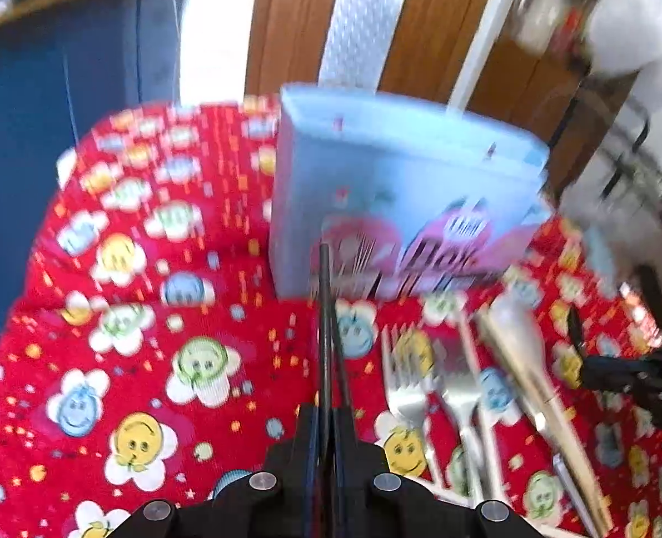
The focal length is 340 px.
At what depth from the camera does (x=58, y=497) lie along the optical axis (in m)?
0.10

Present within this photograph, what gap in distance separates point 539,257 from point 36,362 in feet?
1.44

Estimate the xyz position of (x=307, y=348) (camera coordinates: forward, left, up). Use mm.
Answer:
(182, 13, -43)

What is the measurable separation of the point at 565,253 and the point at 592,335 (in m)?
0.14

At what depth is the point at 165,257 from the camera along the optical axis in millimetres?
215

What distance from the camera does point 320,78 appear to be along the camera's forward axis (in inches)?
51.21

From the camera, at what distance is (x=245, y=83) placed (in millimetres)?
1277

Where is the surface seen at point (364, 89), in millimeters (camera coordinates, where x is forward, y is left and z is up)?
(1341, -144, 786)

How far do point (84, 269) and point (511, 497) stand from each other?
0.30 m

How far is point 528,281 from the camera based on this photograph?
26.7 cm

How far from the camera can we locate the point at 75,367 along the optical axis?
0.470ft

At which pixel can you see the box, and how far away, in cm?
(392, 194), 16.8 cm

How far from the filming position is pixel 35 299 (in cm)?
16.8

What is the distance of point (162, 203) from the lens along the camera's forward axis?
0.788 ft

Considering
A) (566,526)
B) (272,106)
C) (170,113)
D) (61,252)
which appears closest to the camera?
(566,526)

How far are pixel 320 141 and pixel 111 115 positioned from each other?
982 mm

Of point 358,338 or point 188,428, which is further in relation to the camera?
point 358,338

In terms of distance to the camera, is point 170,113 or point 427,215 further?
point 170,113
